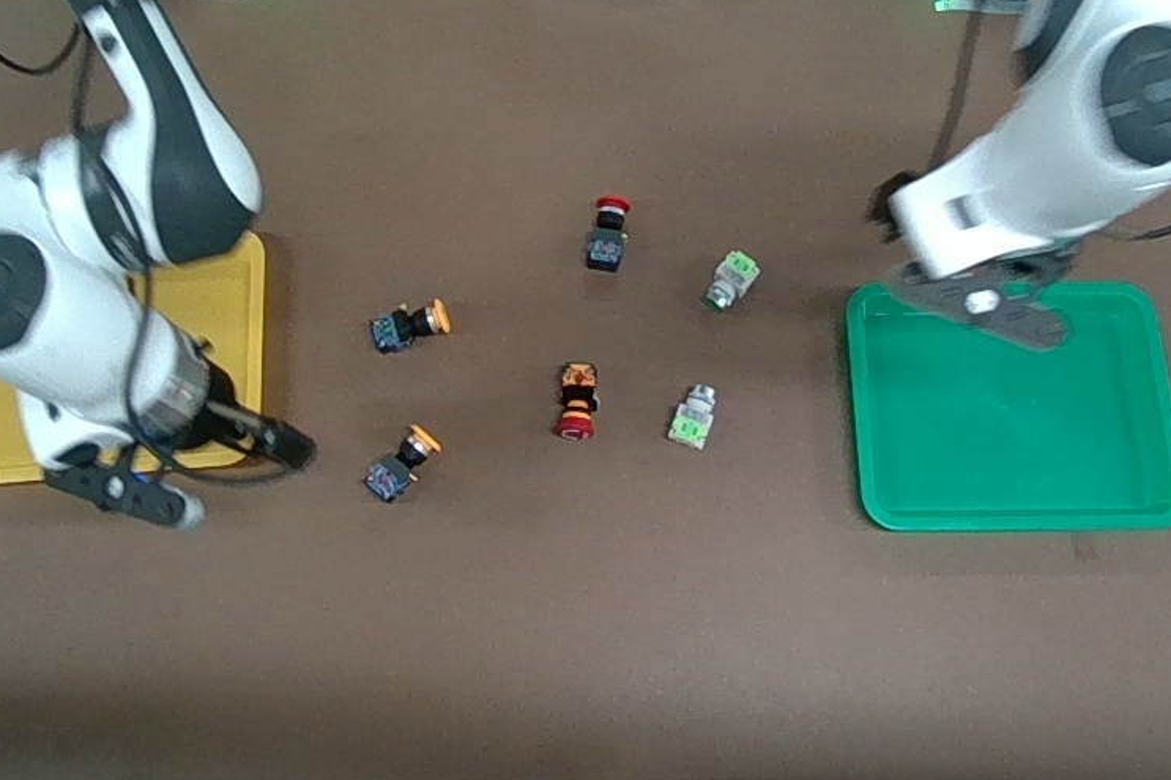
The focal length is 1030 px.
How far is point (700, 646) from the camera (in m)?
1.01
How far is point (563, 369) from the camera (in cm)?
108.1
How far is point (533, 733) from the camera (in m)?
0.98
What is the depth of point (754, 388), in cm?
109.5
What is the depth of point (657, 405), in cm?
108.3
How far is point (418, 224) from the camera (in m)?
1.15
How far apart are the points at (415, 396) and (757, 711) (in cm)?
46.9
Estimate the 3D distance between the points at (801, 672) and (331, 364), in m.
0.58
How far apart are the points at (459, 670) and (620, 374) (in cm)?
34.1
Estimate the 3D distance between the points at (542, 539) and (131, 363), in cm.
49.8
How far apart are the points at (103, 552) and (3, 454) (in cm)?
15.3
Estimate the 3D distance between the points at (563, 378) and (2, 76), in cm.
76.7
